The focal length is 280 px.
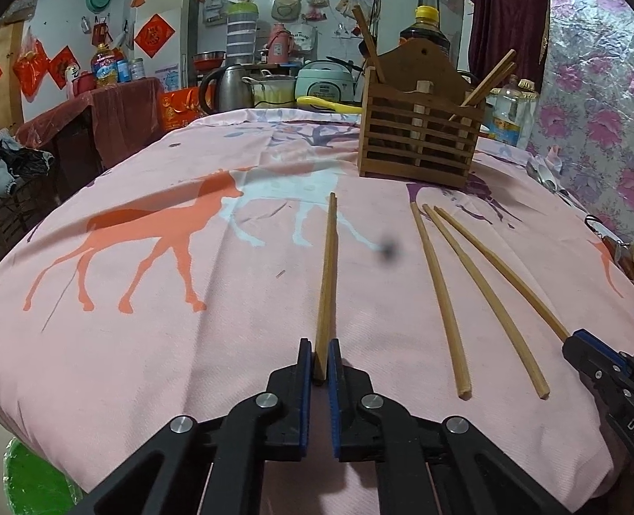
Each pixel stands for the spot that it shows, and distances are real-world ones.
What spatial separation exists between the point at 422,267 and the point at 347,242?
58 millimetres

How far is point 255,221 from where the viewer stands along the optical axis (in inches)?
8.69

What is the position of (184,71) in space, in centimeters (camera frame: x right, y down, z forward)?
(-112.1, -162.0, 175.6)

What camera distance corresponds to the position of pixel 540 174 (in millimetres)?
480

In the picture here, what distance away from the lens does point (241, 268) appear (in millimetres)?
174

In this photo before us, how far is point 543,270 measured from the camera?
195mm

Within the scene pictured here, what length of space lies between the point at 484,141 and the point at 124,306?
2.806 feet

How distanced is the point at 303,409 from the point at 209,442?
0.097 feet

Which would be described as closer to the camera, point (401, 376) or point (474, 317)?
point (401, 376)

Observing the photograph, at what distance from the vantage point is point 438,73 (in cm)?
27.9

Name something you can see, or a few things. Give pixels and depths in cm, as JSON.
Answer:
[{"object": "wooden slatted holder", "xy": [417, 140], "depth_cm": 29.1}]

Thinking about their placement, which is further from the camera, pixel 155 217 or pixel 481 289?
pixel 155 217

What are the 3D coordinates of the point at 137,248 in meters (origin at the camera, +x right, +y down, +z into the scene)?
(-0.142, -0.010, 0.184)

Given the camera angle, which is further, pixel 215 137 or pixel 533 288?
pixel 215 137

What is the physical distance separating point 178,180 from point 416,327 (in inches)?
11.45

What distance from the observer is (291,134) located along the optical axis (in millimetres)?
466

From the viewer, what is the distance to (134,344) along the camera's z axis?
0.388 ft

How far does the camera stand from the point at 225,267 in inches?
6.79
